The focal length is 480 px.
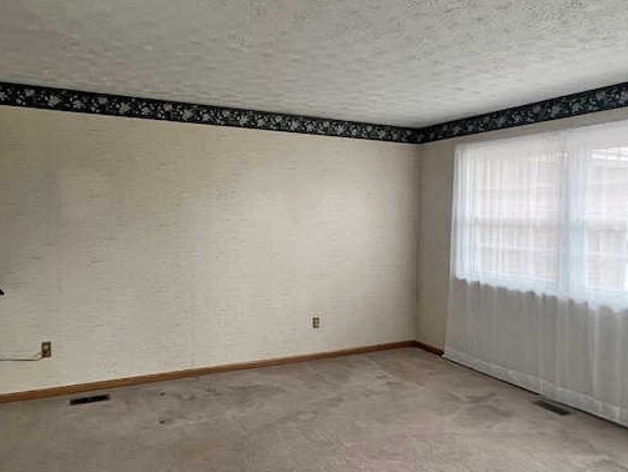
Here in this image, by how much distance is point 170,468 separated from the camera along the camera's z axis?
8.27 feet

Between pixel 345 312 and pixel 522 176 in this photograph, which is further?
pixel 345 312

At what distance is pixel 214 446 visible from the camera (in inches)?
110

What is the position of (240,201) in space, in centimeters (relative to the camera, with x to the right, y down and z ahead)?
(-64, -30, 412)

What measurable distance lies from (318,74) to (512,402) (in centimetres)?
273

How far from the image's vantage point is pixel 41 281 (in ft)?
11.3

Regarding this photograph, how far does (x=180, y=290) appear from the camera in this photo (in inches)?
154

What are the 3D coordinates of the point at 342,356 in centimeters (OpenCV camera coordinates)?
(28, 117, 465)

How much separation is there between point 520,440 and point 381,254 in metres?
2.26

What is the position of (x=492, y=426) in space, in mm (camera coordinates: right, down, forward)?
(1165, 1246, 3167)

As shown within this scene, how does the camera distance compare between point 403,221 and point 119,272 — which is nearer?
point 119,272

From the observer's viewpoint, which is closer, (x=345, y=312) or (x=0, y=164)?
(x=0, y=164)

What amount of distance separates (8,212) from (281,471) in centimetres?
257

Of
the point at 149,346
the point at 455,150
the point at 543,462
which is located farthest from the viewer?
the point at 455,150

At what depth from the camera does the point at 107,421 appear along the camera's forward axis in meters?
3.06

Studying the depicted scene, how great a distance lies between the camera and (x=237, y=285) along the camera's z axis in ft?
13.6

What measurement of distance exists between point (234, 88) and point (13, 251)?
6.45ft

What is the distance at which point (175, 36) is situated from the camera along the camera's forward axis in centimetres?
241

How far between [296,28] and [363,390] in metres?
2.69

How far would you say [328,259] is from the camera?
15.1ft

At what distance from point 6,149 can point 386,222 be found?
3.35 metres

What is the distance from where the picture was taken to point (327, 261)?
4588 millimetres

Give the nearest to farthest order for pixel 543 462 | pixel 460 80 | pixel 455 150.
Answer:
pixel 543 462, pixel 460 80, pixel 455 150
